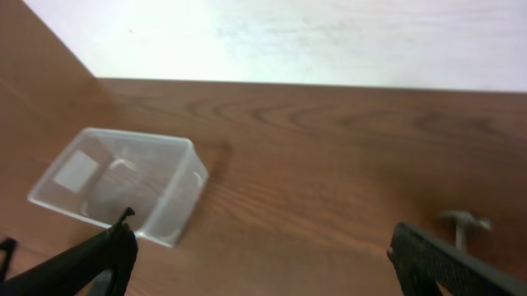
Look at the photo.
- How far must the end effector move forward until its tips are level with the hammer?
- The hammer: 8.6 in.
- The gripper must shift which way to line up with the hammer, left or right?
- The hammer? right.
